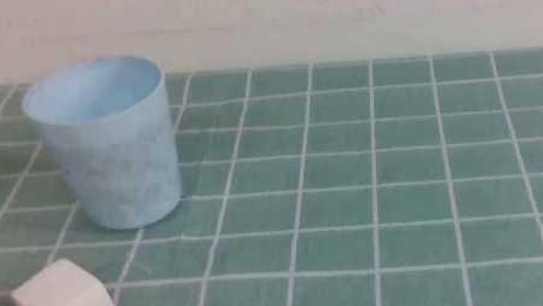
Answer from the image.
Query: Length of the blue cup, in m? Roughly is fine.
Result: 0.10 m.
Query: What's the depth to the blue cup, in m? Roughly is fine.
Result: 0.40 m.
